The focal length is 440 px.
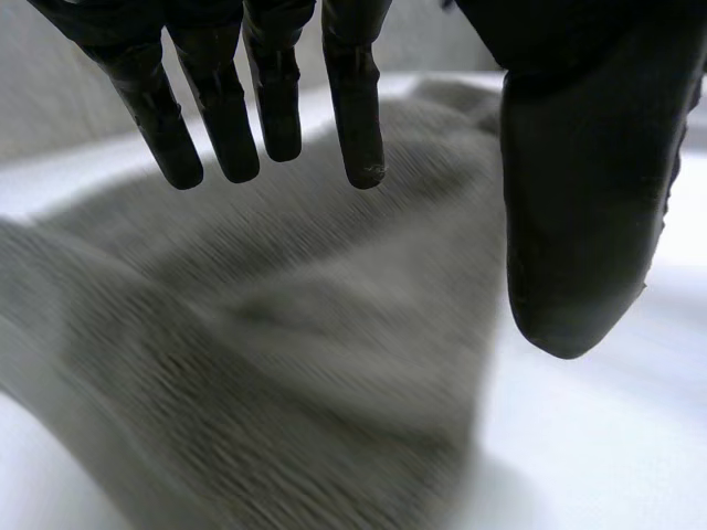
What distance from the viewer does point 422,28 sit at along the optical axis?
3.531ft

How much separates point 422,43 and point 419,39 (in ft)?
0.062

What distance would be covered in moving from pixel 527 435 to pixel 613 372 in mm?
89

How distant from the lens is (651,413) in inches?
10.55

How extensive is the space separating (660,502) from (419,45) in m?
1.103

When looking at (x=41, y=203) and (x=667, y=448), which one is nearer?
(x=667, y=448)

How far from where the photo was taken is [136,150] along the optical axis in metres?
0.613

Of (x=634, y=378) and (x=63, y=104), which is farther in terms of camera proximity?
(x=63, y=104)

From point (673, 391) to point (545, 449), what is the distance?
0.367 ft

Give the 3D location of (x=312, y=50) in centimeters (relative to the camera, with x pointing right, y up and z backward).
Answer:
(-8.6, 44.4, -87.6)

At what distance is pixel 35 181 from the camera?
0.533 m

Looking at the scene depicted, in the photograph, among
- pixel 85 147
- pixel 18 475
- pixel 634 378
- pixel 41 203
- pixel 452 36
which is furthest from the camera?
pixel 452 36

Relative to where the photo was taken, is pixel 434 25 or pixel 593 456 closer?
pixel 593 456

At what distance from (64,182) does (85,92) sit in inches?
7.45

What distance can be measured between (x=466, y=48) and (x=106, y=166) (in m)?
1.047

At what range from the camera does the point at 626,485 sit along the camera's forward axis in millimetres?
229

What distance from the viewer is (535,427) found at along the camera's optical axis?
255mm

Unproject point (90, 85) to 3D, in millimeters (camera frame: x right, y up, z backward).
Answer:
(-387, 268, -628)

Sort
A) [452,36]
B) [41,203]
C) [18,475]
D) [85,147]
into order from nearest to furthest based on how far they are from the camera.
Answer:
[18,475], [41,203], [85,147], [452,36]

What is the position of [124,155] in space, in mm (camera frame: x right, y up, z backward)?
(-319, 157, -596)

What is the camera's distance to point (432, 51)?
1.130 meters

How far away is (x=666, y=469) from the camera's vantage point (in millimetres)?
238

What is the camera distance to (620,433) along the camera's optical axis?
10.04 inches
